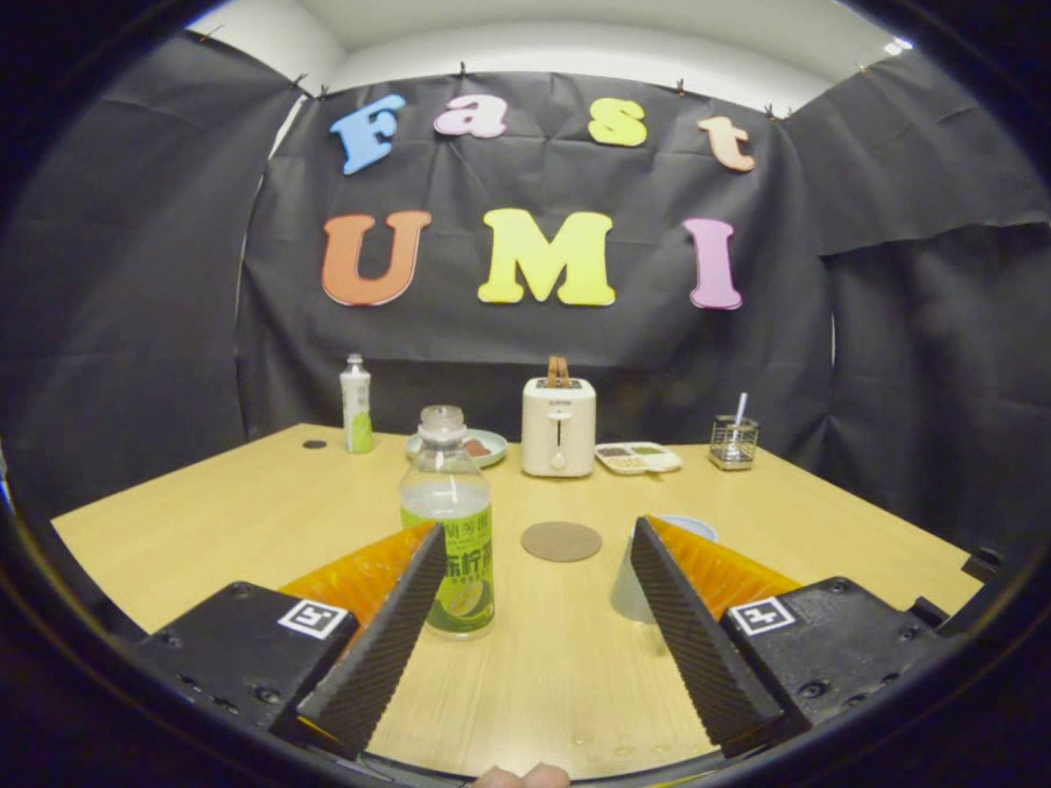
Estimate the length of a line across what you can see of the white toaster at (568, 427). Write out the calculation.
Actual size ≈ 11.7 cm
Edge pixels: (521, 426), (594, 428)
Size in the image = √((594 − 521)² + (428 − 426)²) = 73 px
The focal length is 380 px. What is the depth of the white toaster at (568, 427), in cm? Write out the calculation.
Depth = focal length × actual size ÷ size in the image = 380 × 11.7 ÷ 73 = 60.9 cm
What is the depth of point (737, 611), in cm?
6.5
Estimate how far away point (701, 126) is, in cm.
90.8
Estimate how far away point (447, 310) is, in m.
0.900
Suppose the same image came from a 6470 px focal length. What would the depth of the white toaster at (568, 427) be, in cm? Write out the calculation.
Depth = focal length × actual size ÷ size in the image = 6470 × 11.7 ÷ 73 = 1037.0 cm
